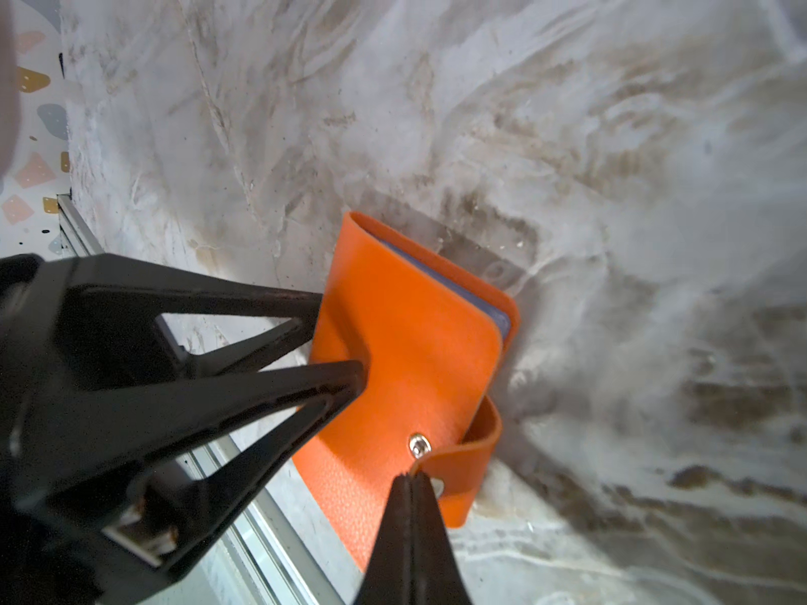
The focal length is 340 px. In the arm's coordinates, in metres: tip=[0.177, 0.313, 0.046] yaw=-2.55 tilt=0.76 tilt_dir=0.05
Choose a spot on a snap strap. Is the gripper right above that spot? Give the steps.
Snap strap: at (463, 472)
Going straight down, the gripper lands at: (462, 448)
Gap right in the image ≈ 0.009 m
Gap up in the image ≈ 0.002 m
Image right, in the arm's axes = (cos(yaw), sin(yaw)) = (cos(-2.55), sin(-2.55)) = (-0.830, -0.558)
Image up, in the arm's axes = (-sin(yaw), cos(yaw)) = (0.558, -0.830)
Move = gap right * image right + gap up * image up = 0.009 * (-0.830, -0.558) + 0.002 * (0.558, -0.830) = (-0.006, -0.007) m
New position = tip + move = (0.177, 0.313) + (-0.006, -0.007) = (0.171, 0.306) m
Length of the move = sqrt((-0.006)^2 + (-0.007)^2) = 0.009 m
Lined up (within 0.02 m)? 0.009 < 0.02, so yes
